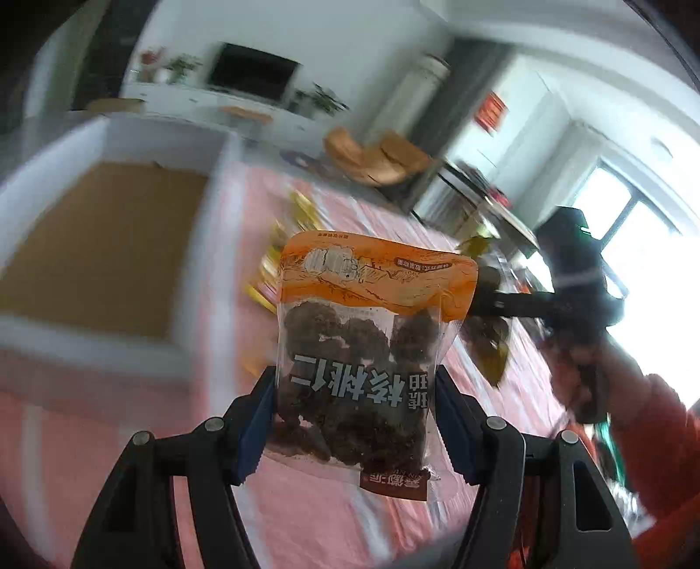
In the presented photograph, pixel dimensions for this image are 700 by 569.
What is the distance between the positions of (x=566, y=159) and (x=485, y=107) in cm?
146.9

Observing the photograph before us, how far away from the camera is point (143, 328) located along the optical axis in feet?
0.648

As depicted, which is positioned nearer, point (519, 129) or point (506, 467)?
point (506, 467)

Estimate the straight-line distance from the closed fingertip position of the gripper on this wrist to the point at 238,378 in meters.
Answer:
0.147

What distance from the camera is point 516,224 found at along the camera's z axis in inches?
80.41

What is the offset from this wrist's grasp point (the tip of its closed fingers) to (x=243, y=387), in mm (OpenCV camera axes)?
(-100, 43, 92)

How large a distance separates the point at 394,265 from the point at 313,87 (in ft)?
9.684

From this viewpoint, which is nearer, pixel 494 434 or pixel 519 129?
pixel 494 434

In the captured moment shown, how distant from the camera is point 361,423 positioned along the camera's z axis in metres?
0.098

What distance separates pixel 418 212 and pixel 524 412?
92.36 inches

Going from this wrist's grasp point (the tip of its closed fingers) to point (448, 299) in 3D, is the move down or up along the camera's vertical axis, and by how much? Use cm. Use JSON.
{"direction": "up", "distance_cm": 3.6}

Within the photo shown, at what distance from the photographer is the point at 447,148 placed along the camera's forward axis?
7.023 ft

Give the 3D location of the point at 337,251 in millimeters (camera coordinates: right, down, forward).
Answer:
(-7, -22, 115)

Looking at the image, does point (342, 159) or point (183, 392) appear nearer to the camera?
point (183, 392)

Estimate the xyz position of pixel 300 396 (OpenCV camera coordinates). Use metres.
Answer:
(-0.022, 0.038, 0.102)

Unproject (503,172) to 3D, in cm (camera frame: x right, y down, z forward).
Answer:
(167.1, -144.8, 243.8)

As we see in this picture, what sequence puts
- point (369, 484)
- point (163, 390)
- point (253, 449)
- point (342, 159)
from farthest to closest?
point (342, 159), point (163, 390), point (369, 484), point (253, 449)

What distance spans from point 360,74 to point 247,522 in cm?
319.7

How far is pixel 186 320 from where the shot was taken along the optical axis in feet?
0.764

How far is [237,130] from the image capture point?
2040 mm

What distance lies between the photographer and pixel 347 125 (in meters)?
2.483

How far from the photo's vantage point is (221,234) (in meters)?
0.344

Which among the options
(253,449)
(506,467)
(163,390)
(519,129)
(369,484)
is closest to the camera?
(506,467)

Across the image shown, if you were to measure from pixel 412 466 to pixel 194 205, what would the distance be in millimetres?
440

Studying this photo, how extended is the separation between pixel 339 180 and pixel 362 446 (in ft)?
8.086

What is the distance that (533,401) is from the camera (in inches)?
18.20

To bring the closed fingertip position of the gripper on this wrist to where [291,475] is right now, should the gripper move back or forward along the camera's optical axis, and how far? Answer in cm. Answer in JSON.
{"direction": "forward", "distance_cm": 5.6}
